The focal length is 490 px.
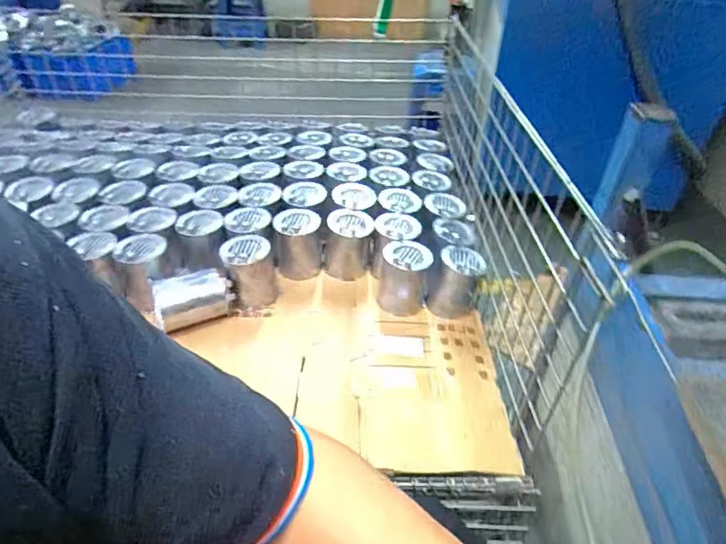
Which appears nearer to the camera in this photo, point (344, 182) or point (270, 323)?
point (270, 323)

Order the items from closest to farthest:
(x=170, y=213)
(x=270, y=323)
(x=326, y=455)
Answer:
(x=326, y=455) → (x=270, y=323) → (x=170, y=213)

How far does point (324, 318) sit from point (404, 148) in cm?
52.3

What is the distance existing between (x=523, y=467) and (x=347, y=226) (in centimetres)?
51.1

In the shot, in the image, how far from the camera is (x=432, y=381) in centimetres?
80.7

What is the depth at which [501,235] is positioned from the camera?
2.828 ft

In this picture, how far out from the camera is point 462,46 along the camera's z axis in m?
1.272

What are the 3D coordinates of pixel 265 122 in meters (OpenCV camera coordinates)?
(-0.263, -0.406, 1.349)

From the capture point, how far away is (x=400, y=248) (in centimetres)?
87.3

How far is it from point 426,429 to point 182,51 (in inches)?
47.48

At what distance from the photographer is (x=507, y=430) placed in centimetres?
75.3

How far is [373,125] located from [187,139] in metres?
0.489

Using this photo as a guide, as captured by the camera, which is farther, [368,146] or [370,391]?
[368,146]

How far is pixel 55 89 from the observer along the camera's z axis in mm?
1333

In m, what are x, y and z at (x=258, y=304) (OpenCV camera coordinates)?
(-0.193, 0.062, 0.924)

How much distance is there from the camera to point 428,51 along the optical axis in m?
1.281

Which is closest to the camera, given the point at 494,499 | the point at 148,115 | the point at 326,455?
the point at 326,455

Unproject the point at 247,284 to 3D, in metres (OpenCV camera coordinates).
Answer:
(-0.206, 0.022, 0.891)

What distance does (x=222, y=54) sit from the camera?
132.4 centimetres

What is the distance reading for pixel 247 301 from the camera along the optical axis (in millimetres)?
913

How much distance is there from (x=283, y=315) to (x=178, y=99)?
763mm

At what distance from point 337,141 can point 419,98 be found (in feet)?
0.973

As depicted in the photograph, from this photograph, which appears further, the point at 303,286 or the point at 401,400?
the point at 303,286
